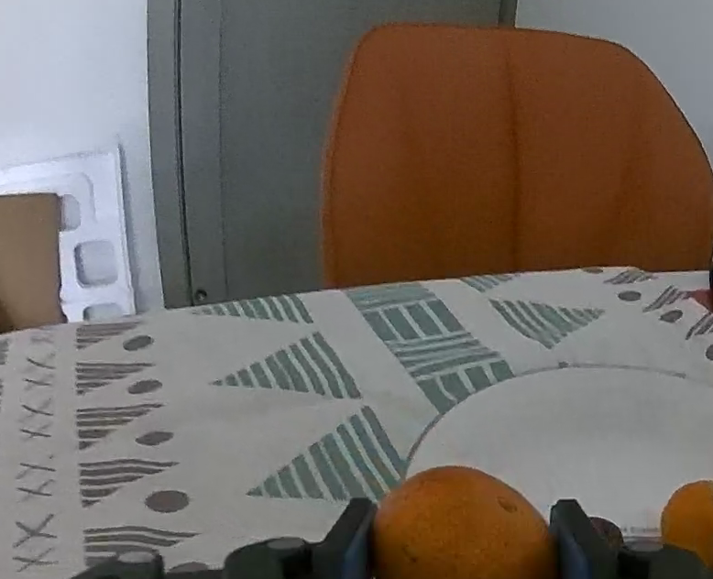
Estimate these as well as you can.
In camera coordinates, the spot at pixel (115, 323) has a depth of 0.43 meters.
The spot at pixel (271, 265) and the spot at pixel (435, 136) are 1.13 meters apart.
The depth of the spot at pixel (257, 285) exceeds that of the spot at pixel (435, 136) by 1.10 meters.
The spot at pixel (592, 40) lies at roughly 0.77 meters from the camera.
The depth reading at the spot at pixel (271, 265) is 1.77 meters.
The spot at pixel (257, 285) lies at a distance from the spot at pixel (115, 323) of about 1.36 meters.
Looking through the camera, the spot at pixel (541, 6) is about 1.53 meters away.
